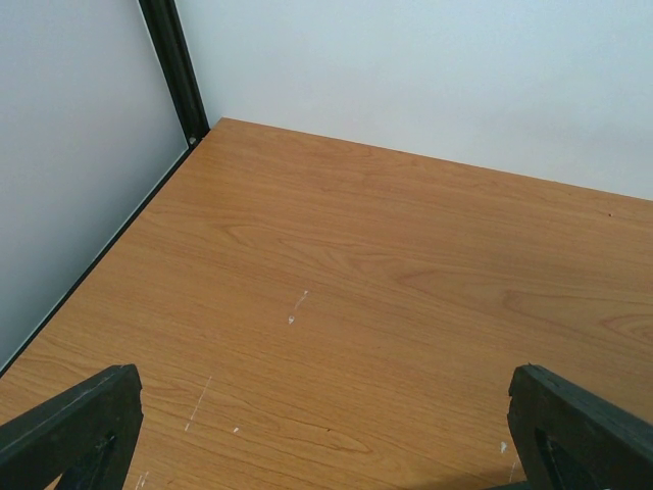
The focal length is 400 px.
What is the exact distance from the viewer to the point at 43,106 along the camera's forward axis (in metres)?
0.39

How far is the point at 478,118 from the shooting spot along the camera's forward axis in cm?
46.8

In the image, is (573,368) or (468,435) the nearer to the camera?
(468,435)

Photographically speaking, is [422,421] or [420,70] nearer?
[422,421]

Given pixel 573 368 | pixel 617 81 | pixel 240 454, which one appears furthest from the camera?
pixel 617 81

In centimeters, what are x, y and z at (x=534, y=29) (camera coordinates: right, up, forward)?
(20.5, 21.1, 38.3)

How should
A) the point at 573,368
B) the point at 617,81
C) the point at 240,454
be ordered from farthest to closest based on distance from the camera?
the point at 617,81, the point at 573,368, the point at 240,454

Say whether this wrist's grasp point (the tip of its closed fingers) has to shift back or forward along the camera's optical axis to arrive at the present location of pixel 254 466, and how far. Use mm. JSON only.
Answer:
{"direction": "forward", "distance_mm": 209}

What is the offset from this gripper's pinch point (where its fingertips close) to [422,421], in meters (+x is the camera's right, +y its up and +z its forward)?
(0.081, -0.108, 0.229)

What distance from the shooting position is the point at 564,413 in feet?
0.24

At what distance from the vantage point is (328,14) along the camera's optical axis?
0.44 metres

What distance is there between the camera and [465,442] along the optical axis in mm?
313

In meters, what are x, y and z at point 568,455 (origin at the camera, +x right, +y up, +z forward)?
(0.050, -0.042, 0.079)

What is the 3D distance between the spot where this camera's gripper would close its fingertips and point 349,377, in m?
0.27

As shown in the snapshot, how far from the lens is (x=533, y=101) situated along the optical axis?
433 mm

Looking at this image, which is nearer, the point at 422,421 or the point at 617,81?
the point at 422,421

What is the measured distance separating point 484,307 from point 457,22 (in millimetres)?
288

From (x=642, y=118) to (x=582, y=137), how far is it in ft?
0.17

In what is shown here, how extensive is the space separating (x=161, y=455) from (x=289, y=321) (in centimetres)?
15.1

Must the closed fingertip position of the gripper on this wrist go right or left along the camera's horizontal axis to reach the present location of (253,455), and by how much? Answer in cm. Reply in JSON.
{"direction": "left", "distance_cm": 5.4}

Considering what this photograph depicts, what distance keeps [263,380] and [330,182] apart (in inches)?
10.25

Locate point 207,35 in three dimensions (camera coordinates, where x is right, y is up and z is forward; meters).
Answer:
(-0.146, 0.270, 0.504)

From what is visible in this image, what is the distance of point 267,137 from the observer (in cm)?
56.5

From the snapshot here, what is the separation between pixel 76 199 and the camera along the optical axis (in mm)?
453

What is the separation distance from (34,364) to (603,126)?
61.7 centimetres

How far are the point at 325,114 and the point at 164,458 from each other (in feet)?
1.41

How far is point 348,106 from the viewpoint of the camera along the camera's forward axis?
0.52 m
